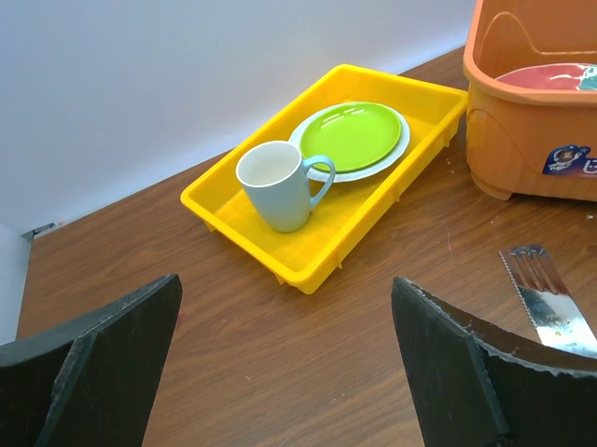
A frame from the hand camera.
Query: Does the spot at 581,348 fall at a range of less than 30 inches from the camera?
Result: yes
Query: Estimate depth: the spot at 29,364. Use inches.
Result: The depth is 2.6 inches.
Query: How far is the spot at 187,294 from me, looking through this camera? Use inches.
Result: The camera is 18.8 inches from the spot at 187,294.
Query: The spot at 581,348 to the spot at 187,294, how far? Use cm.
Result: It's about 43.6 centimetres.
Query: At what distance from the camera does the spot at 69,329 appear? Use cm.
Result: Around 9.1 centimetres.
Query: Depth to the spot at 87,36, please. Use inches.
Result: That's 19.6 inches.
